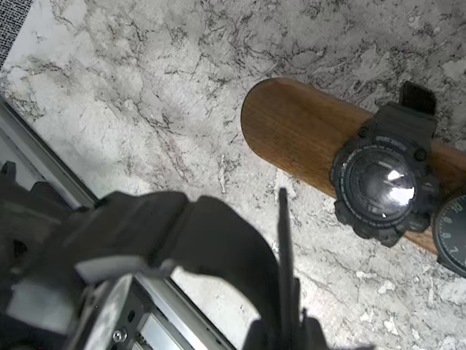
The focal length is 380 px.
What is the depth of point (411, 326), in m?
0.264
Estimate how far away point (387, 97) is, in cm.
29.6
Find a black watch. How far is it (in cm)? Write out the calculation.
Pixel: (385, 183)
Opposite edges: (332, 167), (428, 162)
Size in the image = sqrt((428 - 332)^2 + (167 - 162)^2) = 96 px
Actual size: about 4.7 cm
Depth = focal length * actual size / size in the image = 380 * 4.7 / 96 = 18.6 cm
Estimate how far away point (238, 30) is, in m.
0.364
